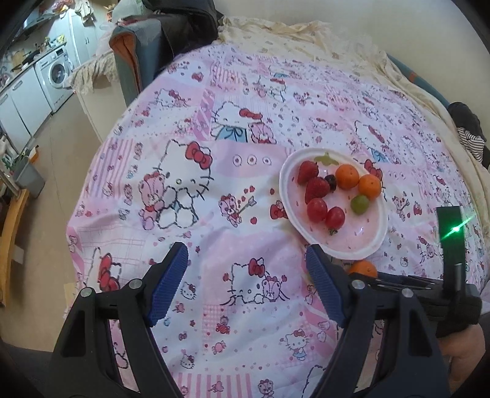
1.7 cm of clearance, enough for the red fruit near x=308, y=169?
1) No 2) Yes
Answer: 1) No
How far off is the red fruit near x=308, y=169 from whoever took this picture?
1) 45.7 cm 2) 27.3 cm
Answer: 2) 27.3 cm
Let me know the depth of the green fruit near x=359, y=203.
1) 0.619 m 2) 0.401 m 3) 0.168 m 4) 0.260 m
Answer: 4) 0.260 m
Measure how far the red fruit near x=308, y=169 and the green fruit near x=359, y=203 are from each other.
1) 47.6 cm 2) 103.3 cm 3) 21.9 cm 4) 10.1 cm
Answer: 4) 10.1 cm
